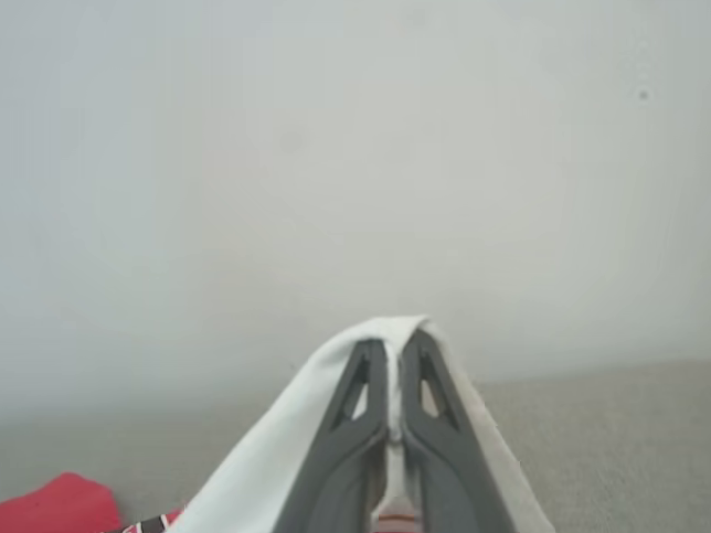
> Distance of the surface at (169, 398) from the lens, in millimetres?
around 698 millimetres
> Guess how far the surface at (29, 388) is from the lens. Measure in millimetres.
around 719 millimetres
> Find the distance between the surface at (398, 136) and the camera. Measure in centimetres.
around 55.3 centimetres
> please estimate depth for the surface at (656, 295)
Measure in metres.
around 0.571 metres
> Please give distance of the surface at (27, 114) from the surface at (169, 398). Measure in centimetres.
around 34.8 centimetres
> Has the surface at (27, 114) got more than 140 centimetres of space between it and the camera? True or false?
false
